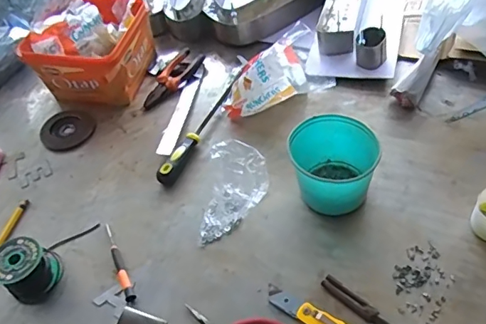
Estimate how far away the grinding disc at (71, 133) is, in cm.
89.4
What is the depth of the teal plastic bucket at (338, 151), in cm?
75.1
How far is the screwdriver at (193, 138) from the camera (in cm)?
87.1
